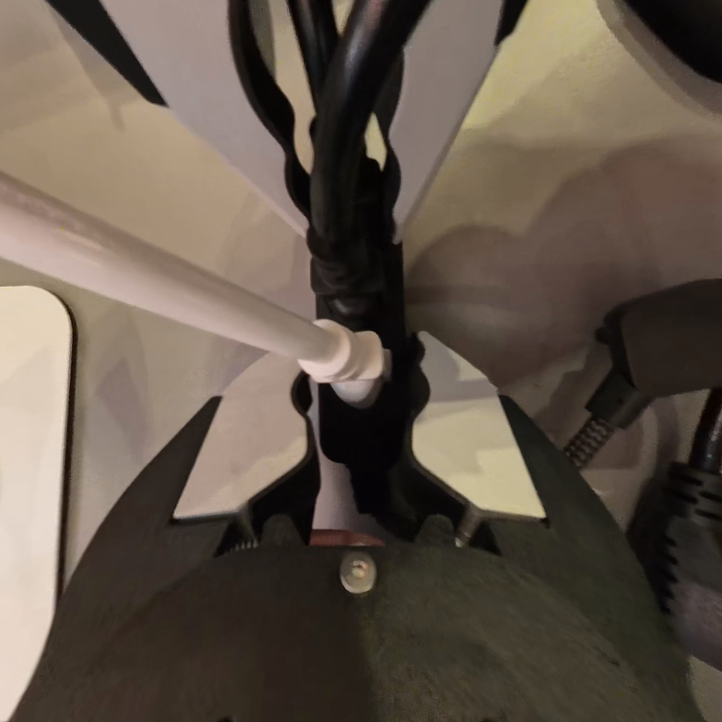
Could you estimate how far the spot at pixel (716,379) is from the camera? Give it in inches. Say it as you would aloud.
four inches
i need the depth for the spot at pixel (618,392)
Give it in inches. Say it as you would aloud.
four inches
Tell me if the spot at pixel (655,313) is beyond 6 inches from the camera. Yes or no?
no
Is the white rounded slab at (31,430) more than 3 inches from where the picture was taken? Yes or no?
yes
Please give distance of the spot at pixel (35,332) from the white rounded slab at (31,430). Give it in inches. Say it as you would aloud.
two inches
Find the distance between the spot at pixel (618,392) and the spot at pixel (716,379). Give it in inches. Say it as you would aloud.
one inch
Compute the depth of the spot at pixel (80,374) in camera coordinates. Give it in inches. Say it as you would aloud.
seven inches
